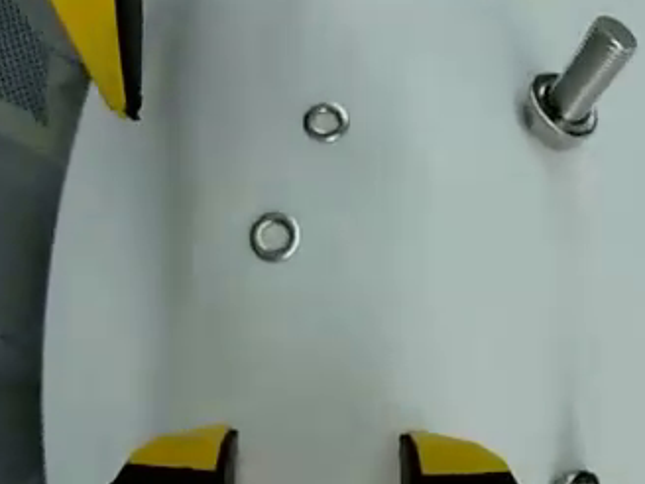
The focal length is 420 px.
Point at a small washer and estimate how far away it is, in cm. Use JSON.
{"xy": [276, 233], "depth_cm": 15.9}
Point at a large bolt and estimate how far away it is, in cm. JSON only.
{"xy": [559, 107], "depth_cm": 14.5}
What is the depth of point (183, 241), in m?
0.160
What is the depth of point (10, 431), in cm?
17.6
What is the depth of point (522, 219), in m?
0.154
